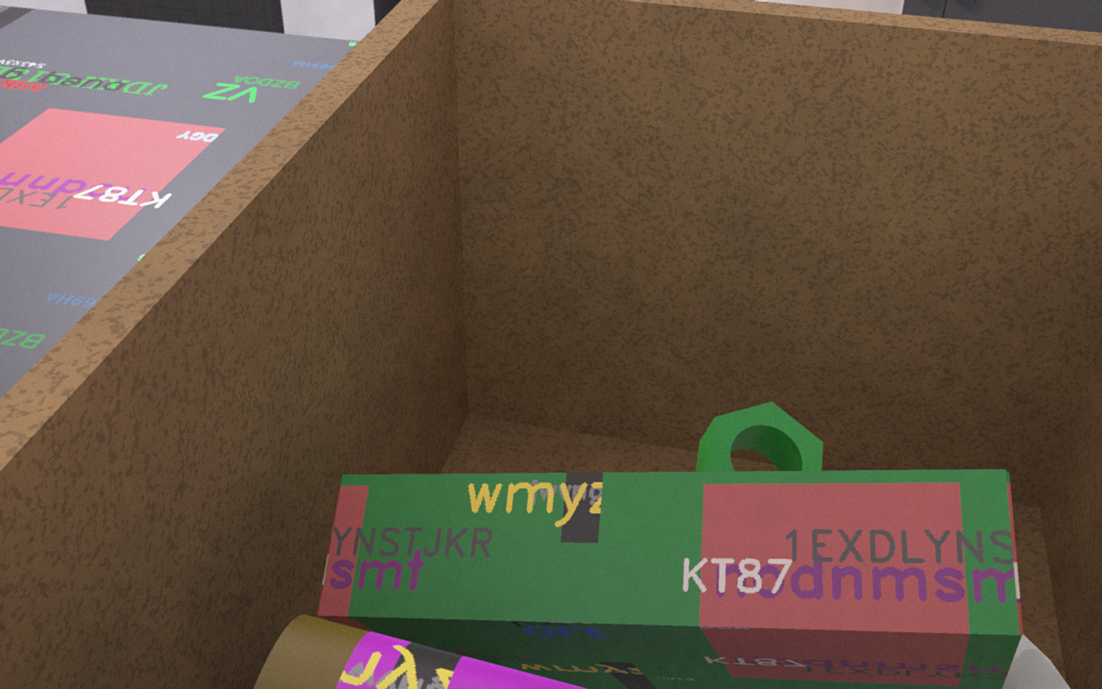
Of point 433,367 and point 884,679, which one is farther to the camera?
point 433,367

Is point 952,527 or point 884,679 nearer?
point 952,527

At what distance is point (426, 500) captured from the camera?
302mm

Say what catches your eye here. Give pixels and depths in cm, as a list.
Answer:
- box (690, 575): 27.5 cm

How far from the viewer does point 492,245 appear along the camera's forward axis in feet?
1.717

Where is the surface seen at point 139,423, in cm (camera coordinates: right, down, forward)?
(-9.7, 1.8, 27.3)

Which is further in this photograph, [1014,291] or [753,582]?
[1014,291]

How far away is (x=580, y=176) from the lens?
493 millimetres

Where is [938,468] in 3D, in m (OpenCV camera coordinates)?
(0.178, 0.057, 0.536)

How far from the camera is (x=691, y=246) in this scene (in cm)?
50.0

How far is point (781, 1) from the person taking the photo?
58.7 cm

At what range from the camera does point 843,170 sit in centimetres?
46.4

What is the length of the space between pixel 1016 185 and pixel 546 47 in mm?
191

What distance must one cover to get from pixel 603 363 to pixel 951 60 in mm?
204

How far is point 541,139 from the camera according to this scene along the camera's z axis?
48.7cm

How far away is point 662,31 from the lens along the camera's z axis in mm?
449

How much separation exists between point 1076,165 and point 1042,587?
179 millimetres

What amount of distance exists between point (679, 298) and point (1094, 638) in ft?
0.692
